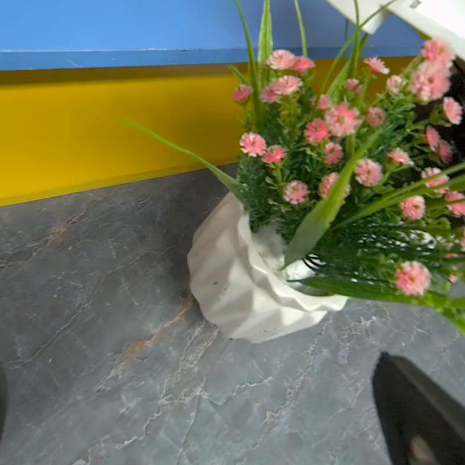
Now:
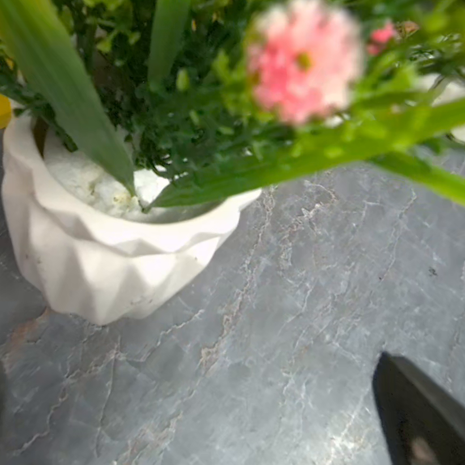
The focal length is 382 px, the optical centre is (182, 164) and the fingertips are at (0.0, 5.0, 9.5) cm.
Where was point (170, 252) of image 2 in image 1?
[305, 310]
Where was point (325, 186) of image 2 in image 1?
[382, 304]
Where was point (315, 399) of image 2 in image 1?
out of view
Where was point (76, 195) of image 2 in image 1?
[256, 257]
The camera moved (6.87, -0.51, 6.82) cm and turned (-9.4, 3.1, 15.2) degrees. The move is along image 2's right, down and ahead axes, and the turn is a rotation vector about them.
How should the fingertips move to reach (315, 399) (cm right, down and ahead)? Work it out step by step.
In image 1: out of view, so can't triangulate
Depth ≈ 23.2 cm
Right of the camera ≈ 8.0 cm
Down from the camera ≈ 13.4 cm
Offset = (right, down, depth) - fingertips = (8.0, 13.4, 23.2) - (0.0, 5.0, 9.5) = (8.0, 8.4, 13.7) cm
If I closed now, would that point be between the fingertips? no
